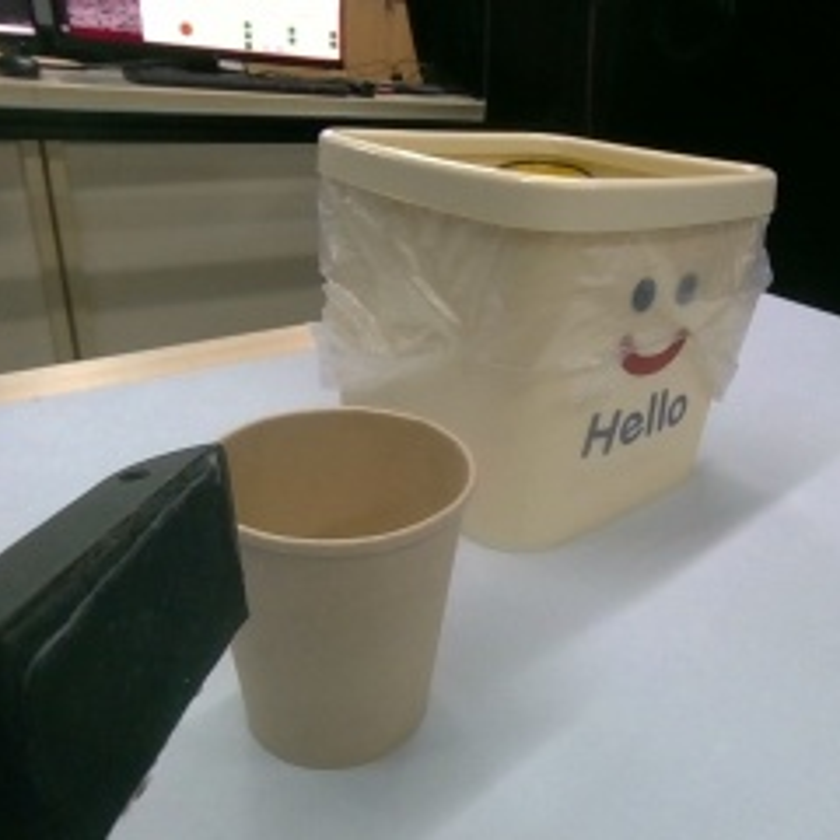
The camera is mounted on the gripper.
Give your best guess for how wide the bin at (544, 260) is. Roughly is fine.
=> Around 7 inches
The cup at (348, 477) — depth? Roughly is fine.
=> Around 9 inches
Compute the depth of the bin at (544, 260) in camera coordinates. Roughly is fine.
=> Around 10 inches
